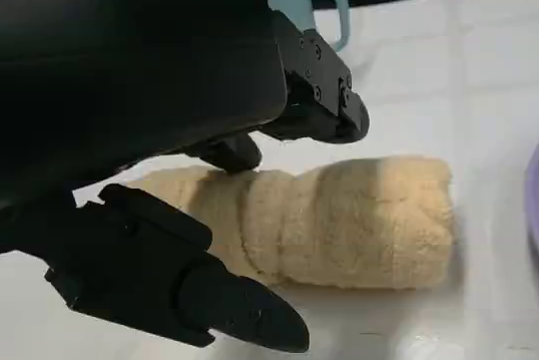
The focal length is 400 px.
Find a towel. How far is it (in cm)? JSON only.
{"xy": [338, 224], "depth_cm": 17.0}
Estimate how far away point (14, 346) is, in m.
0.25
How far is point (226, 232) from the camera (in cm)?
18.4
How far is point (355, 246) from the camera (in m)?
0.17
